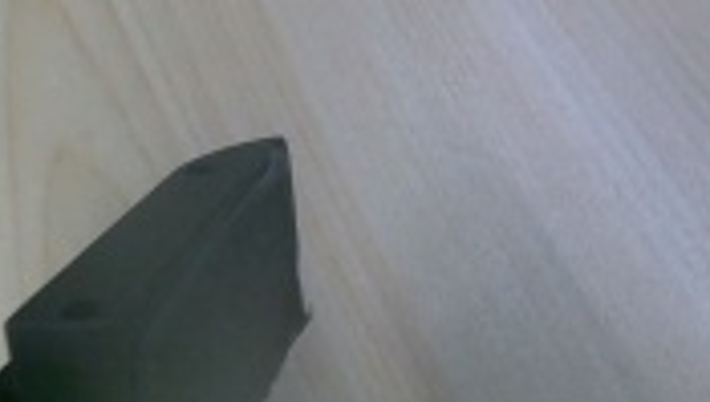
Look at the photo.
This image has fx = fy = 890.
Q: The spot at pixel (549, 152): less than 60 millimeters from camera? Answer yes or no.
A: no
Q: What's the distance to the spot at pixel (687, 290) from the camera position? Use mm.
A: 112
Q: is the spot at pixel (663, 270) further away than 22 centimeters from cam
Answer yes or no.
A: no
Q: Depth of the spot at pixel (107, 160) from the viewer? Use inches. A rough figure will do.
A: 6
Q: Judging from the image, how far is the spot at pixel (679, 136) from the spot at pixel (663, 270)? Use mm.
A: 21
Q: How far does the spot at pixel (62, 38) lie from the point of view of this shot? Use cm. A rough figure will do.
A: 17
